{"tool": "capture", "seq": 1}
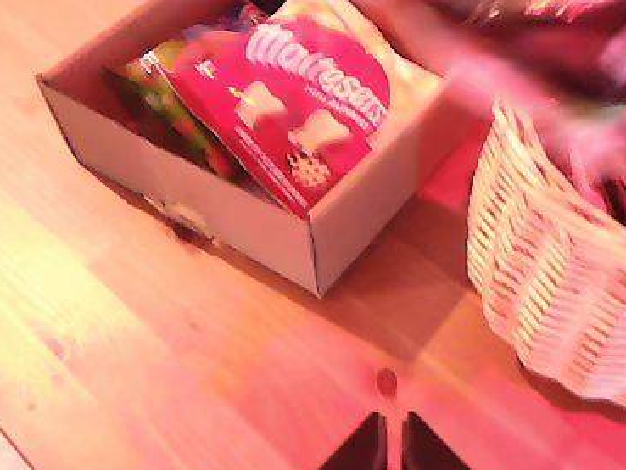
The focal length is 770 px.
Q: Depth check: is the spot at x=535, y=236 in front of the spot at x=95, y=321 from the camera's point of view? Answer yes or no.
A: Yes.
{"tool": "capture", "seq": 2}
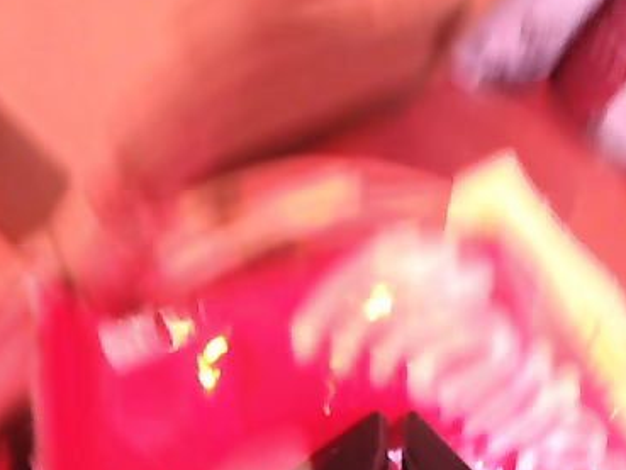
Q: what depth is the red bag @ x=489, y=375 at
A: Around 15 centimetres.
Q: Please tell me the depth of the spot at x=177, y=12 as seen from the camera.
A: Around 32 centimetres.
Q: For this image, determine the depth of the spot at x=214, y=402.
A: Around 13 centimetres.
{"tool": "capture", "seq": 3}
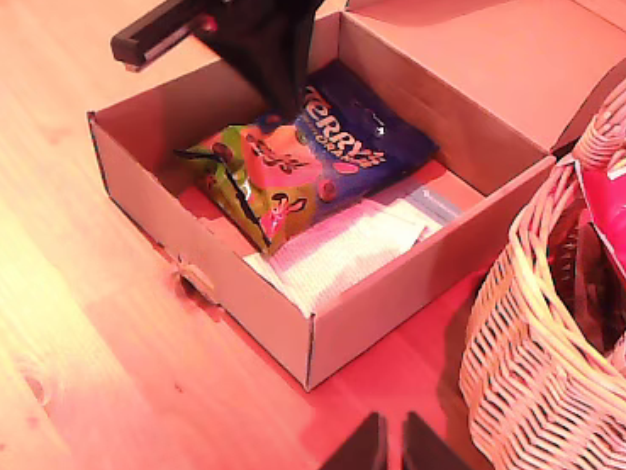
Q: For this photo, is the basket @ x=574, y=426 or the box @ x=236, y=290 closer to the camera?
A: The basket.
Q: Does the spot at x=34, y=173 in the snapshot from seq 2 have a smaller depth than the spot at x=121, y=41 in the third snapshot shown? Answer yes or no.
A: Yes.
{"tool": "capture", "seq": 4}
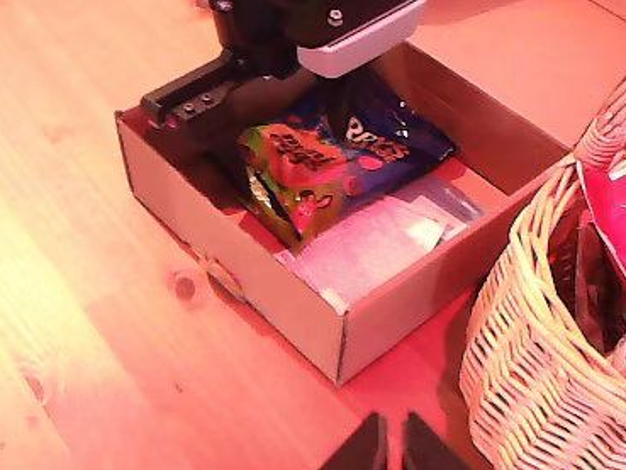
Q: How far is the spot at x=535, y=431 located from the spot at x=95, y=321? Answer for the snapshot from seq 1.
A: Around 24 centimetres.
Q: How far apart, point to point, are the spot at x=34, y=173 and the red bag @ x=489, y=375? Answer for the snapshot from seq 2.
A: Around 17 centimetres.
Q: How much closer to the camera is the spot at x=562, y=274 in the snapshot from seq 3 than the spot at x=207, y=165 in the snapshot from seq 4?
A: 11 centimetres.
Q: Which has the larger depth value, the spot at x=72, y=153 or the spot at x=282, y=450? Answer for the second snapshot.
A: The spot at x=72, y=153.
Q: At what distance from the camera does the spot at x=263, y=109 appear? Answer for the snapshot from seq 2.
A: Around 32 centimetres.
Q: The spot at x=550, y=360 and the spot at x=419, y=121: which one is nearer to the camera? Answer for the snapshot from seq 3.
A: The spot at x=550, y=360.
